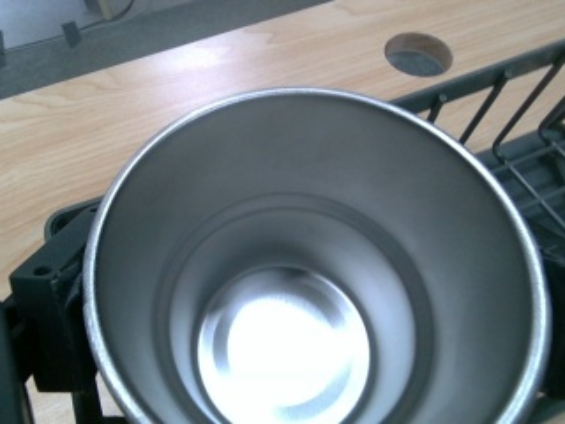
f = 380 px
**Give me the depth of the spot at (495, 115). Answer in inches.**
10.4 in

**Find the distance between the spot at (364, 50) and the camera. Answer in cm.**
29.2 cm

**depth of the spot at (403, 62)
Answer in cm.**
29.1 cm

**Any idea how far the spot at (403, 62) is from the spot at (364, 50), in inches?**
1.2 in

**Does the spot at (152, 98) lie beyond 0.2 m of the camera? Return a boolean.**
true

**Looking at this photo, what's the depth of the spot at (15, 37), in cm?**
129.5 cm

